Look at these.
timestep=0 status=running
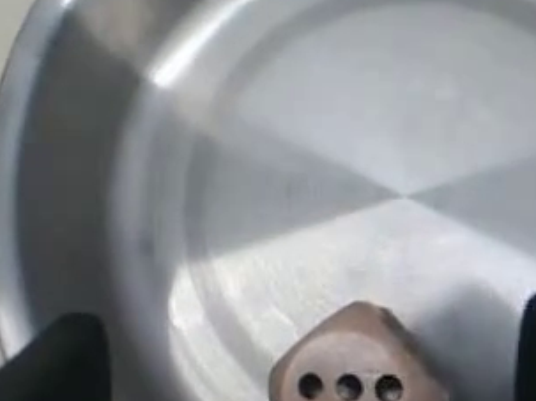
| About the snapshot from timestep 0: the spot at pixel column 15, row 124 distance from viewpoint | 7.7 in. |
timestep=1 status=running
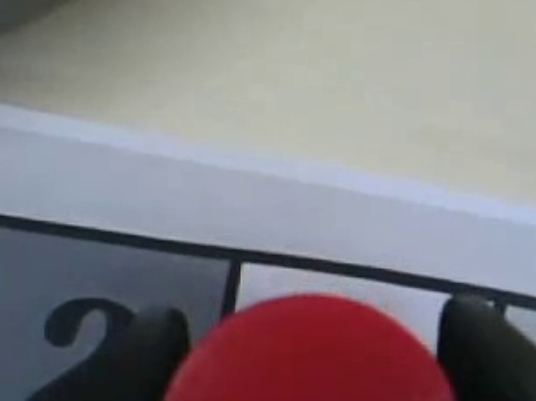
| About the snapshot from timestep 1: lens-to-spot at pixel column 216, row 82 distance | 6.3 in. |
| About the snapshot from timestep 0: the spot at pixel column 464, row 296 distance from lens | 8.1 in. |
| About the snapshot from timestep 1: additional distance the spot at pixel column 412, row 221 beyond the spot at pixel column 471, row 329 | 1.9 in. |
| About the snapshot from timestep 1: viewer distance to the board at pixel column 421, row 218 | 6.0 in. |
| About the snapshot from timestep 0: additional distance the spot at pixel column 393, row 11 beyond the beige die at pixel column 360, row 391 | 1.7 in. |
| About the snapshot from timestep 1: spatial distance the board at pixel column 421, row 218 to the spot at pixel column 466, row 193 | 0.4 in. |
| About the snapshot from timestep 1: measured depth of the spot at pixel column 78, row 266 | 6.1 in. |
